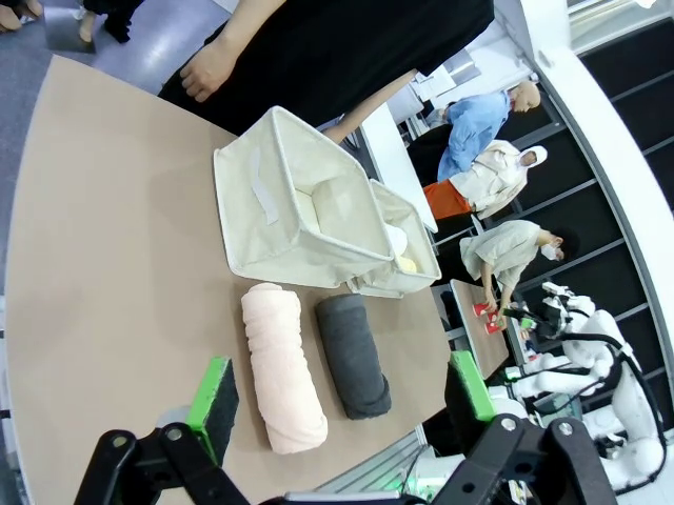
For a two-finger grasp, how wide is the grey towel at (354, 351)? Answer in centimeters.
Approximately 8.2 centimeters.

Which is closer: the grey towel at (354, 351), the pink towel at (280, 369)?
The pink towel.

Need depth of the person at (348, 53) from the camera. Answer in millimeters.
Approximately 624 millimeters.

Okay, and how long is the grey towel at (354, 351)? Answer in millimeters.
Approximately 201 millimeters.

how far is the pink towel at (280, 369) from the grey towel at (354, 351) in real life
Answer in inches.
Approximately 7.0 inches.

